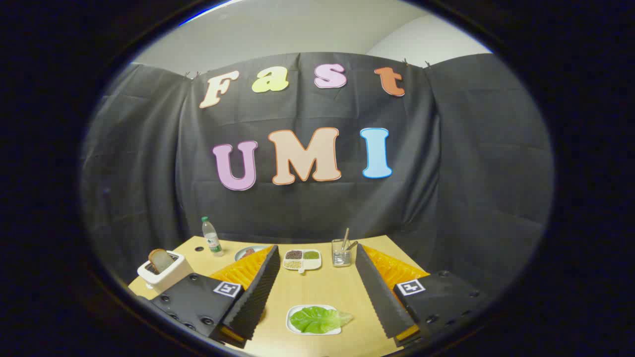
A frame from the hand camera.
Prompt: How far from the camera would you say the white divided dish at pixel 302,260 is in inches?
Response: Depth: 25.1 inches.

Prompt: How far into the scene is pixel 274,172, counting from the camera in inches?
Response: About 34.3 inches.

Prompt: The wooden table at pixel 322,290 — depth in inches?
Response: About 17.9 inches.

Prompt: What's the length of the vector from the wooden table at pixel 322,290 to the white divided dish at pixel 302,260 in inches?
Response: That's roughly 8.1 inches.

